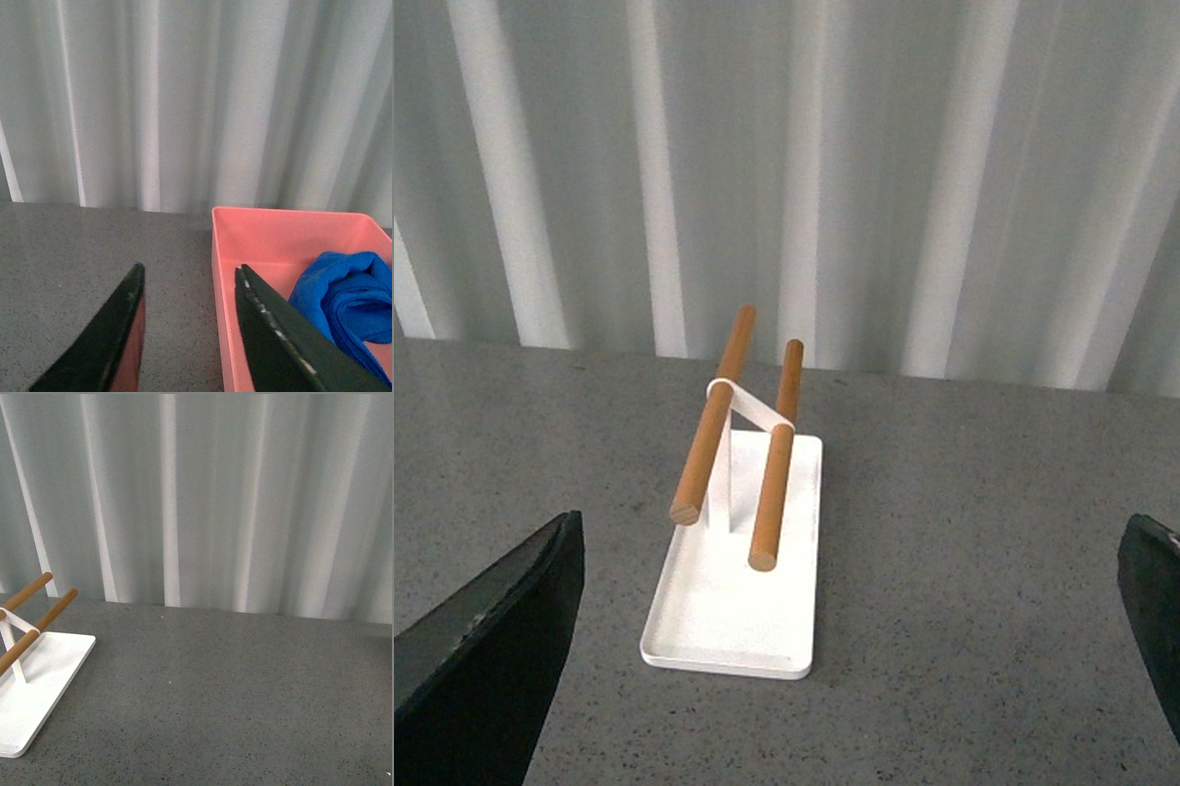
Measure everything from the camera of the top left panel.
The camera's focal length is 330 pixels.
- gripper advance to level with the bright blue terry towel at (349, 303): 18.6 cm
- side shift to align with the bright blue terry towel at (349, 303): 21.2 cm to the right
